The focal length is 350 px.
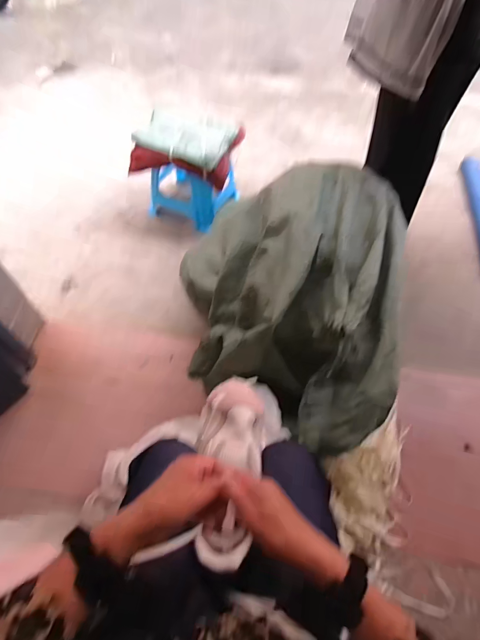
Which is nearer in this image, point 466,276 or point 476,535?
point 476,535

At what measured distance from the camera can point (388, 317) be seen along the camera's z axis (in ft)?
2.730

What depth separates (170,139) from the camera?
1.291 meters

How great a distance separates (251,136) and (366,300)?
164.7 cm

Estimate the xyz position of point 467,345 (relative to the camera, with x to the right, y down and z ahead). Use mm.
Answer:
(828, 94, 1273)

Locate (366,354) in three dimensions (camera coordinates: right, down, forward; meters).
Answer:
(0.297, 0.080, 0.823)

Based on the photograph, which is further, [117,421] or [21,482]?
[117,421]

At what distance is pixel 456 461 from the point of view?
3.091ft

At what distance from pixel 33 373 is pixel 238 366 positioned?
0.669 metres

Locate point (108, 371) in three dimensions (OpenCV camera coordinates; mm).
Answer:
(-393, 153, 1047)

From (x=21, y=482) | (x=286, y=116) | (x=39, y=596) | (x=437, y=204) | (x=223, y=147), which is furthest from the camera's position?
(x=286, y=116)

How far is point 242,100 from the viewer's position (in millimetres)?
2307

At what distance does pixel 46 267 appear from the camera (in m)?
1.371

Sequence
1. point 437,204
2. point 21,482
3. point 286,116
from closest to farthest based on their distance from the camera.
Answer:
point 21,482
point 437,204
point 286,116

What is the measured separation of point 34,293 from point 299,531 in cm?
124.3

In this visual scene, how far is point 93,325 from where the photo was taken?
110.3cm

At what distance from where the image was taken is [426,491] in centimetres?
98.2

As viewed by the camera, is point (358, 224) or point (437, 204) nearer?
point (358, 224)

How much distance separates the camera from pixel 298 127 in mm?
2118

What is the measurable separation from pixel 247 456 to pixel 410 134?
0.958 m

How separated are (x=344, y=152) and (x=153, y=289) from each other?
1326 mm

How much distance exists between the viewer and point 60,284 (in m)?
1.330

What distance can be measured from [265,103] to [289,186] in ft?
5.833
